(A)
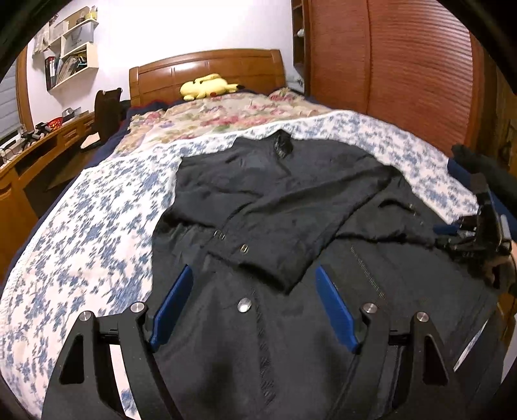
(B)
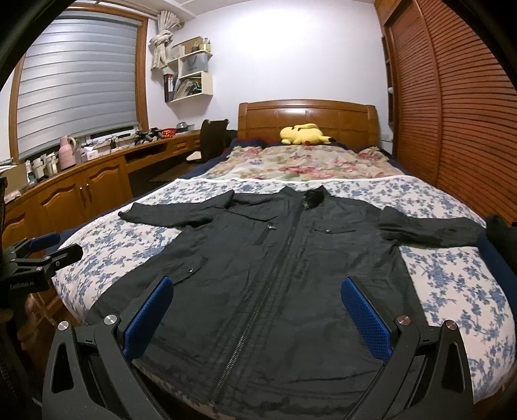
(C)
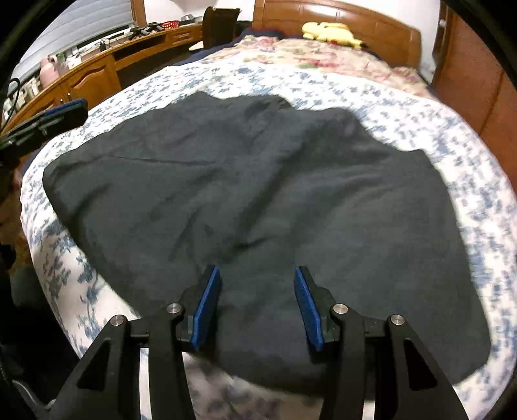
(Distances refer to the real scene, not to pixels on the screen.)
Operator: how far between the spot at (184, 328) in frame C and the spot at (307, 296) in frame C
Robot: The distance is about 5.5 cm.
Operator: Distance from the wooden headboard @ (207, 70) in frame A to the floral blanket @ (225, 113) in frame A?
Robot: Estimated: 73.0 cm.
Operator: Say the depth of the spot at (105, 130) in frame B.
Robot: Maybe 117.3 cm.
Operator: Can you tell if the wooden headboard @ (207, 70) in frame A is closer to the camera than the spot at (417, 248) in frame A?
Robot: no
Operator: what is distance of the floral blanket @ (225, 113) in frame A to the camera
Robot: Roughly 99.5 cm from the viewpoint.
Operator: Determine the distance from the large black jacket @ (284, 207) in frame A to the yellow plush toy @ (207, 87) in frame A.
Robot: About 141.7 cm, straight-line.
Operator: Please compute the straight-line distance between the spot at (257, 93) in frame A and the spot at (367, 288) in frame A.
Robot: They're about 156.4 cm apart.
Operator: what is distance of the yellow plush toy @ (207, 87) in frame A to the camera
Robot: Estimated at 124.2 cm.
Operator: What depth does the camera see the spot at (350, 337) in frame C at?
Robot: That's 5.5 cm.
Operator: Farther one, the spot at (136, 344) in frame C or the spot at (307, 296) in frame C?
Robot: The spot at (307, 296) in frame C, by depth.
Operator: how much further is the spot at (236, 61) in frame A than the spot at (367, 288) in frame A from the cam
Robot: Depth difference is 112.0 cm.
